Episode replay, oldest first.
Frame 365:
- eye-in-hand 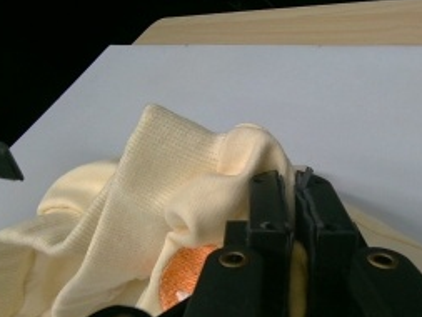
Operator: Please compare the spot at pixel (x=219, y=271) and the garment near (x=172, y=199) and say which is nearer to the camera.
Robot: The spot at pixel (x=219, y=271) is nearer.
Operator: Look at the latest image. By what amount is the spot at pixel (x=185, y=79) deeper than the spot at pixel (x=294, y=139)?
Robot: It's 5.9 in farther away.
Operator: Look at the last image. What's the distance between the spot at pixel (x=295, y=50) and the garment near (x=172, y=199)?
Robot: approx 9.2 in
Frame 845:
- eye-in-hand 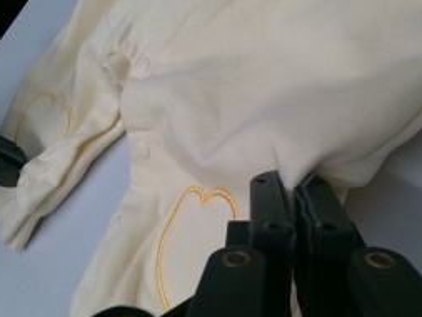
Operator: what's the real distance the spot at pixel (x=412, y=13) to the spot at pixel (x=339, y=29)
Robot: Straight line: 0.8 in.
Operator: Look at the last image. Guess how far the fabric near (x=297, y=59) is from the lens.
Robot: Approximately 4.7 in.
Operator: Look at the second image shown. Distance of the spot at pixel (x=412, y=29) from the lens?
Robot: That's 3.6 in.
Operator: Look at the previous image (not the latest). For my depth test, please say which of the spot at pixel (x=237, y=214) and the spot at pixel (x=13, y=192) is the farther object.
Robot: That's the spot at pixel (x=13, y=192).
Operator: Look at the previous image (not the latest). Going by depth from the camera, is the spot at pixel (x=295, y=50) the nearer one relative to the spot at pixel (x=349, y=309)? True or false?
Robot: false
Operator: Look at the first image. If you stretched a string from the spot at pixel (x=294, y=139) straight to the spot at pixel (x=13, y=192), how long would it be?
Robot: About 14.2 in, straight-line.
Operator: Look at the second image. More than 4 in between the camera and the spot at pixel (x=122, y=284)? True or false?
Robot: true
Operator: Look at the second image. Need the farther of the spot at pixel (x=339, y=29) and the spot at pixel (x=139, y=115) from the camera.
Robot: Farther: the spot at pixel (x=139, y=115)
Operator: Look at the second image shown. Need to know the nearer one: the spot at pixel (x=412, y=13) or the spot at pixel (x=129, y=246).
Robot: Closer: the spot at pixel (x=412, y=13)
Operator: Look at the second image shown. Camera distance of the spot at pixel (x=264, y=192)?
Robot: Its depth is about 3.5 in.
